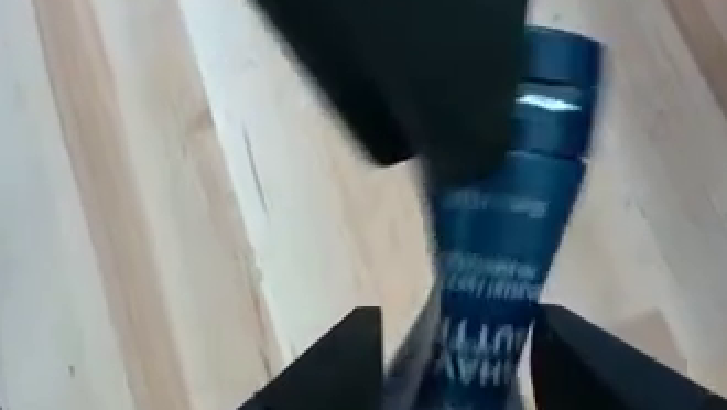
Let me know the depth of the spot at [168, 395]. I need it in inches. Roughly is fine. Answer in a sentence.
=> The spot at [168, 395] lies at roughly 11 inches from the camera.
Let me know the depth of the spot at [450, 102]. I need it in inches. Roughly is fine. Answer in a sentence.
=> The spot at [450, 102] lies at roughly 4 inches from the camera.
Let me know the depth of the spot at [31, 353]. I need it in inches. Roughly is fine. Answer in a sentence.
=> The spot at [31, 353] lies at roughly 13 inches from the camera.
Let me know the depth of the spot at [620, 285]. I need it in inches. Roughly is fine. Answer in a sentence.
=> The spot at [620, 285] lies at roughly 9 inches from the camera.
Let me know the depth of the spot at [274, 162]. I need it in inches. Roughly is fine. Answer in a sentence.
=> The spot at [274, 162] lies at roughly 11 inches from the camera.
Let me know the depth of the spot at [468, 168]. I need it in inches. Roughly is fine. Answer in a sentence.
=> The spot at [468, 168] lies at roughly 4 inches from the camera.
